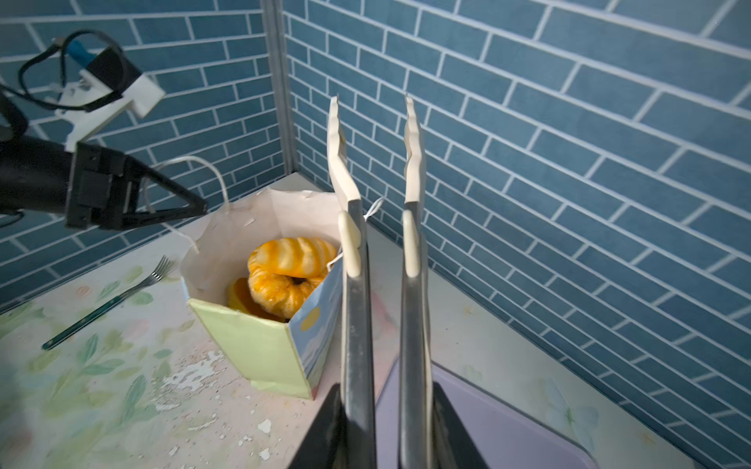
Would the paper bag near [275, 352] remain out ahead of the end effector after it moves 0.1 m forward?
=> yes
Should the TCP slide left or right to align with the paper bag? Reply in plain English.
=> The paper bag lies to the gripper's left.
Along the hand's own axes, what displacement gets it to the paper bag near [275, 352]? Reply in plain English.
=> You'd move 0.128 m to the left, 0.167 m down and 0.173 m forward.
